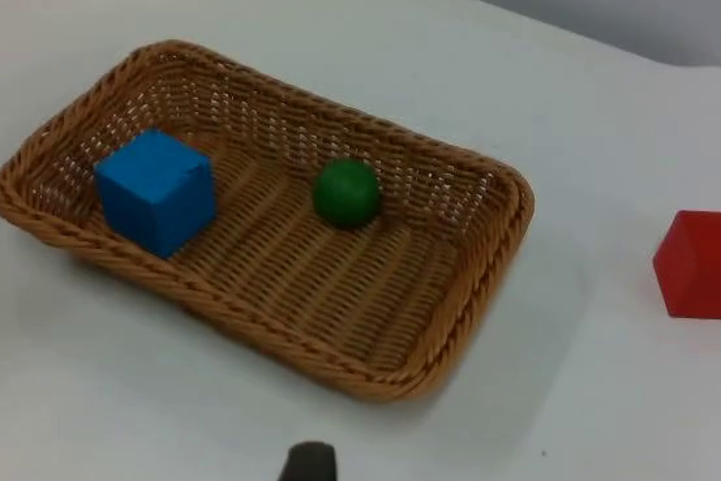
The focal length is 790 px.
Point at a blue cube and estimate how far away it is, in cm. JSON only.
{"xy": [155, 190], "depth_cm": 46.7}
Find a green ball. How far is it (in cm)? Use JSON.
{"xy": [347, 190], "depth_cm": 50.6}
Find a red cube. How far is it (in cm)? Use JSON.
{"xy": [702, 266], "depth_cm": 47.0}
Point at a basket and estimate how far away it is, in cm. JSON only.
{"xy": [454, 340], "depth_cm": 40.4}
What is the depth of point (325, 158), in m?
0.545
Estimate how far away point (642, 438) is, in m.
0.444
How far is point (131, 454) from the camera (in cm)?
42.2
